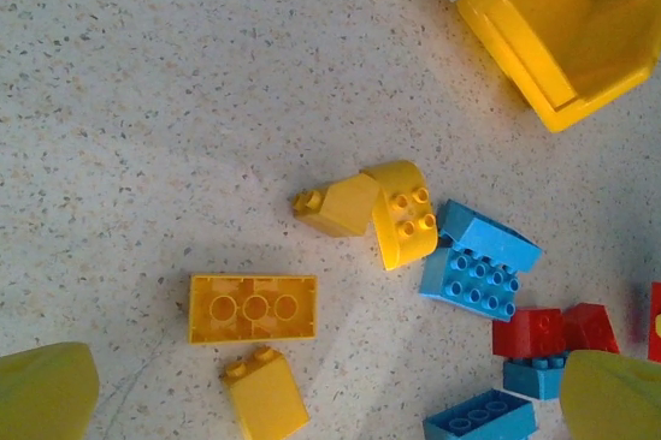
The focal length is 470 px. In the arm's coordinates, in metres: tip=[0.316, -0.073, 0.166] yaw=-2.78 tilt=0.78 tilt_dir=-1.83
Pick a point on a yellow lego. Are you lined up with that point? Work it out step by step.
Yellow lego: at (270, 410)
Spot straight below the gripper: (170, 307)
Offset right in the picture ≈ 0.047 m
Offset up in the picture ≈ -0.050 m
Picture right, in the arm's axes = (cos(yaw), sin(yaw)) = (cos(-2.78), sin(-2.78)) = (-0.935, -0.354)
Picture up, in the arm's axes = (-sin(yaw), cos(yaw)) = (0.354, -0.935)
Move = offset right · picture right + offset up · picture up = 0.047 · (-0.935, -0.354) + (-0.050) · (0.354, -0.935) = (-0.062, 0.030) m
Goal = tip + move = (0.316, -0.073) + (-0.062, 0.030) = (0.254, -0.043) m
Length of the move = √((-0.062)² + 0.030²) = 0.069 m
Lined up (within 0.02 m)? 0.069 ≥ 0.02, so no
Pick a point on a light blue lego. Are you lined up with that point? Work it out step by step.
Light blue lego: at (479, 428)
Spot straight below the gripper: (170, 307)
Offset right in the picture ≈ 0.171 m
Offset up in the picture ≈ -0.073 m
Picture right, in the arm's axes = (cos(yaw), sin(yaw)) = (cos(-2.78), sin(-2.78)) = (-0.935, -0.354)
Picture up, in the arm's axes = (-sin(yaw), cos(yaw)) = (0.354, -0.935)
Move = offset right · picture right + offset up · picture up = 0.171 · (-0.935, -0.354) + (-0.073) · (0.354, -0.935) = (-0.186, 0.008) m
Goal = tip + move = (0.316, -0.073) + (-0.186, 0.008) = (0.130, -0.065) m
Length of the move = √((-0.186)² + 0.008²) = 0.186 m
Lined up (within 0.02 m)? 0.186 ≥ 0.02, so no
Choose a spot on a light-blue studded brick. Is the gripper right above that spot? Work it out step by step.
Light-blue studded brick: at (460, 279)
Spot straight below the gripper: (170, 307)
Offset right in the picture ≈ 0.170 m
Offset up in the picture ≈ 0.013 m
Picture right, in the arm's axes = (cos(yaw), sin(yaw)) = (cos(-2.78), sin(-2.78)) = (-0.935, -0.354)
Picture up, in the arm's axes = (-sin(yaw), cos(yaw)) = (0.354, -0.935)
Move = offset right · picture right + offset up · picture up = 0.170 · (-0.935, -0.354) + 0.013 · (0.354, -0.935) = (-0.154, -0.072) m
Goal = tip + move = (0.316, -0.073) + (-0.154, -0.072) = (0.162, -0.145) m
Length of the move = √((-0.154)² + (-0.072)²) = 0.170 m
Lined up (within 0.02 m)? 0.170 ≥ 0.02, so no
